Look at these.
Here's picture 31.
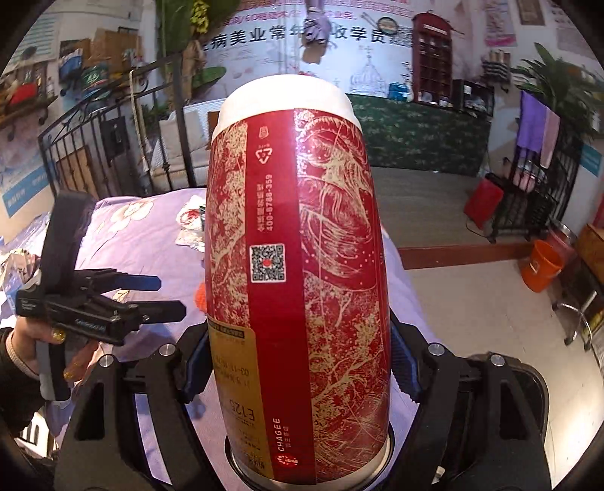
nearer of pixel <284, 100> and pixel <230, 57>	pixel <284, 100>
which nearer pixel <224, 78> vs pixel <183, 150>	pixel <183, 150>
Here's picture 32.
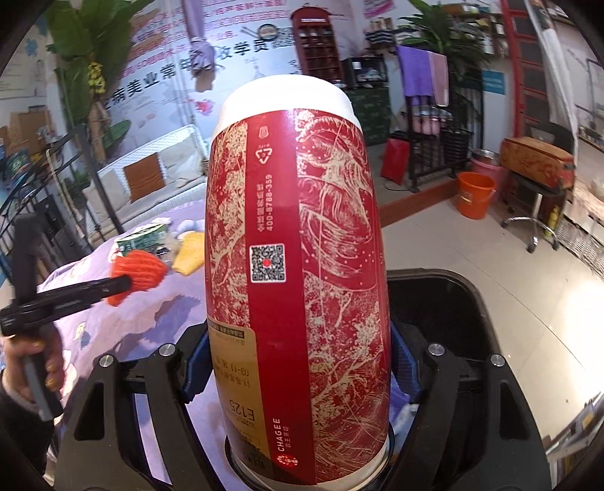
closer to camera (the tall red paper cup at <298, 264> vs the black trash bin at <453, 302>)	the tall red paper cup
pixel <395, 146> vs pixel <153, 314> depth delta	1.22 m
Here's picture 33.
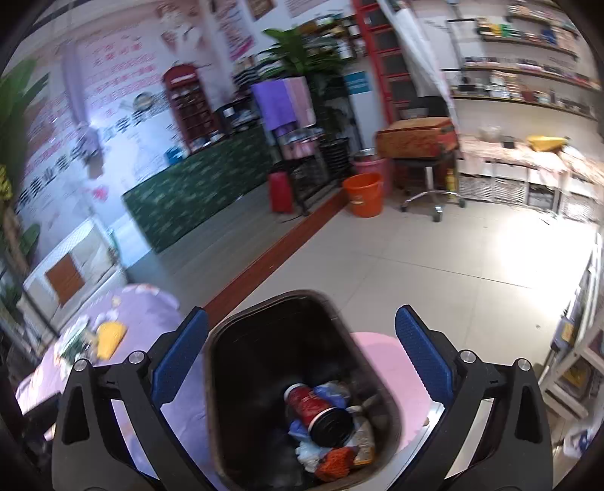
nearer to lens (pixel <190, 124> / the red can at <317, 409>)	the red can at <317, 409>
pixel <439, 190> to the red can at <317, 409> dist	1.60 m
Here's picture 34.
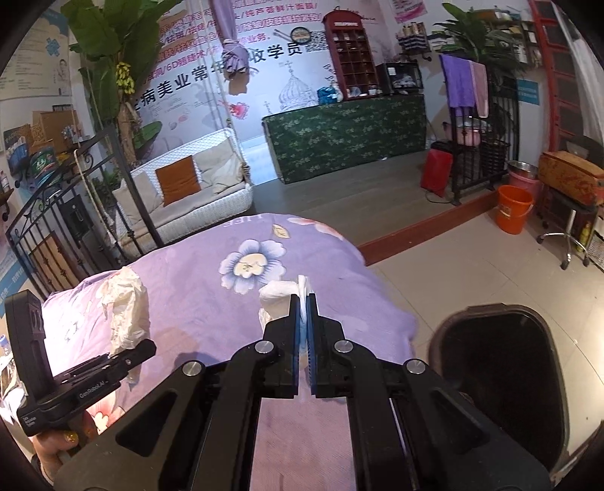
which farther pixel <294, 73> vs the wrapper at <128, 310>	pixel <294, 73>
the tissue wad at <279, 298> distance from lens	0.14 m
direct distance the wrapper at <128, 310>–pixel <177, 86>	2.77 m
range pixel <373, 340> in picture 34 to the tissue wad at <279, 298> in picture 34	0.15 m
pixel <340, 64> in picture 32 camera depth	2.22 m
